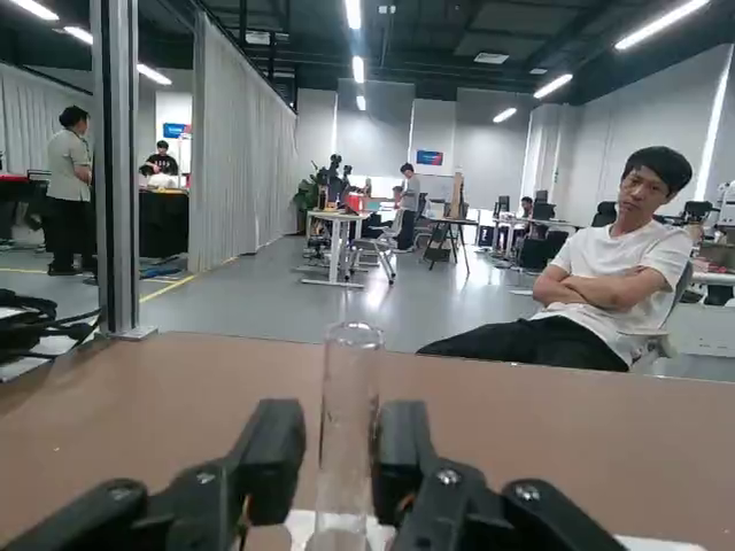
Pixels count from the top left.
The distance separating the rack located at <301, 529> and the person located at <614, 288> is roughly 1.48 meters.
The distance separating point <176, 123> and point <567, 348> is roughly 7.13 meters.
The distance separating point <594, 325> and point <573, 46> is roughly 6.24 meters.
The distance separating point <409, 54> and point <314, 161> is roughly 2.27 meters.
